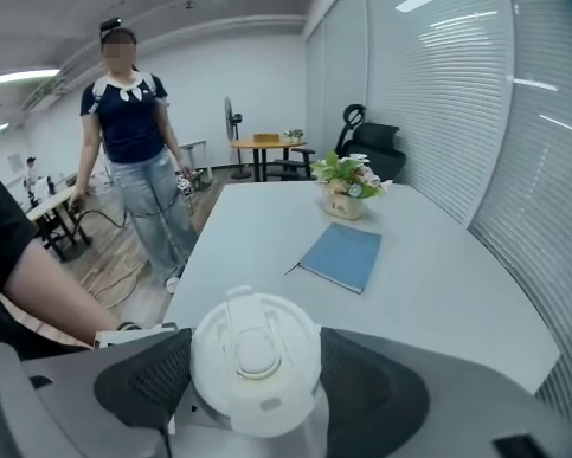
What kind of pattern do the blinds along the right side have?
Thin horizontal lines
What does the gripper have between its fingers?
It is holding a container with a white lid.
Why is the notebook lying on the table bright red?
It's blue, not red.
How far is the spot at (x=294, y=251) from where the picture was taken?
45.3cm.
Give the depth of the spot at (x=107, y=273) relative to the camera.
119.4cm.
